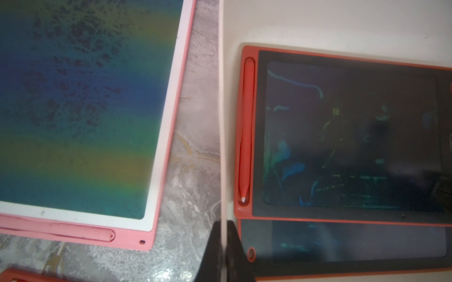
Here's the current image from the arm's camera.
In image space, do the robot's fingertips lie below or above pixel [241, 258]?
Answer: In the camera image, the robot's fingertips are above pixel [241, 258].
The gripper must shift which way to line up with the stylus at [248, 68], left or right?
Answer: To reach the stylus at [248, 68], the hand has to go right.
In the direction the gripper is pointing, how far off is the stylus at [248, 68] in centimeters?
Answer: Depth-wise, along the approach, the stylus at [248, 68] lies in front of the fingers by 9.2 centimeters.
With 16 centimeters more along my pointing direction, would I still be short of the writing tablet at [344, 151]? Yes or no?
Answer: no
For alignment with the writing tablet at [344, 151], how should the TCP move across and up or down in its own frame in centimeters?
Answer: The horizontal and vertical correction to target the writing tablet at [344, 151] is 11.3 centimeters to the right and 1.1 centimeters up.
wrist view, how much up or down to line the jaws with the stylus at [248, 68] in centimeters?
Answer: Aligning the fingers with the stylus at [248, 68], as seen in the wrist camera, takes a vertical move of 7.7 centimeters up.
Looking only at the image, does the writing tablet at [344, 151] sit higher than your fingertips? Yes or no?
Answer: Yes.
